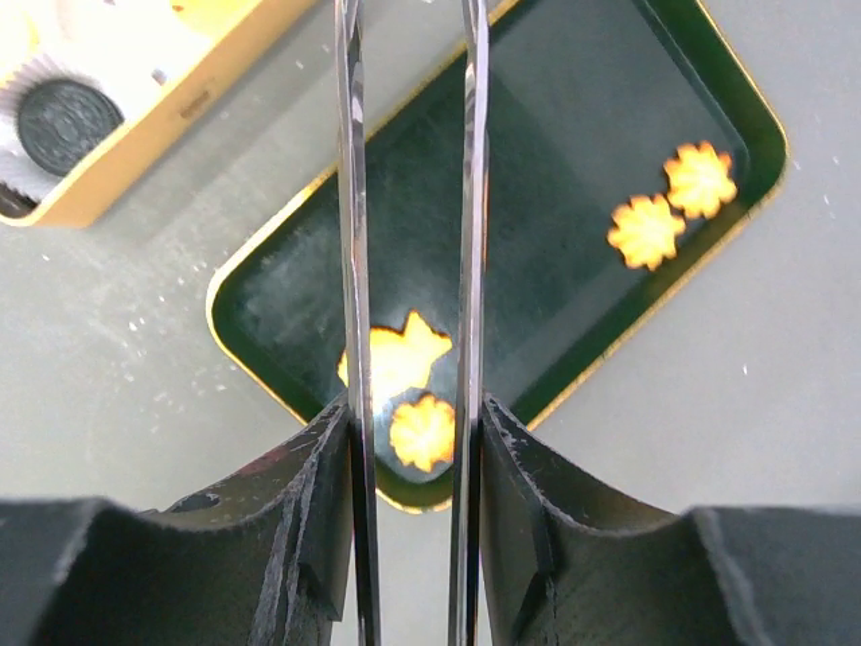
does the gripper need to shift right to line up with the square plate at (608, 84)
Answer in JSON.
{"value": true}
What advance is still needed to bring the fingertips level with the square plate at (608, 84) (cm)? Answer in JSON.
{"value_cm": 22.1}
